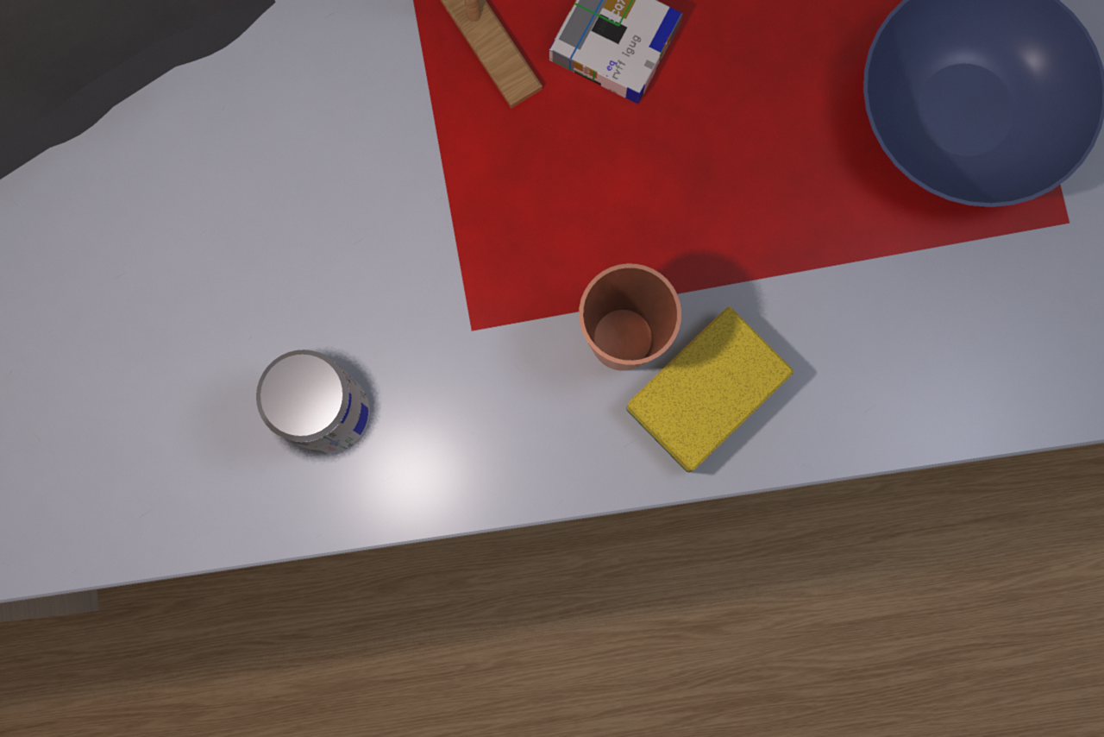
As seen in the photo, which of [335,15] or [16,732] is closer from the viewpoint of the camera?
[335,15]

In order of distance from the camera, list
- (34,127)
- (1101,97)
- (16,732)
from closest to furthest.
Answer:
(34,127) → (1101,97) → (16,732)

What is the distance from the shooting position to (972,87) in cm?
115.4

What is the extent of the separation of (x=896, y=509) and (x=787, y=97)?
0.724 metres

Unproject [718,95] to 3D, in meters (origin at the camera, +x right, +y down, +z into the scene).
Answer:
(0.136, -0.223, 1.158)

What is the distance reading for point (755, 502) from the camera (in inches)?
67.87

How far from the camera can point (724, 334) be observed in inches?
43.19

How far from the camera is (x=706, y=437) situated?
1.086 meters

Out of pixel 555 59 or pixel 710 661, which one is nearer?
pixel 555 59

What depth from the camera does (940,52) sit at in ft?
3.792

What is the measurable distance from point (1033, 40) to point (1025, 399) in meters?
0.289

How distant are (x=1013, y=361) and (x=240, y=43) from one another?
2.221 feet

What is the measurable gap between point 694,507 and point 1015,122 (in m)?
0.712

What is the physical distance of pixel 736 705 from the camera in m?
1.691

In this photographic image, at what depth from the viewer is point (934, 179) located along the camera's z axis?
112.5 centimetres

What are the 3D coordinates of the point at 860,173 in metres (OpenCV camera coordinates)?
(0.250, -0.158, 1.149)

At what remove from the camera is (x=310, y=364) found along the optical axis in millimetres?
1006
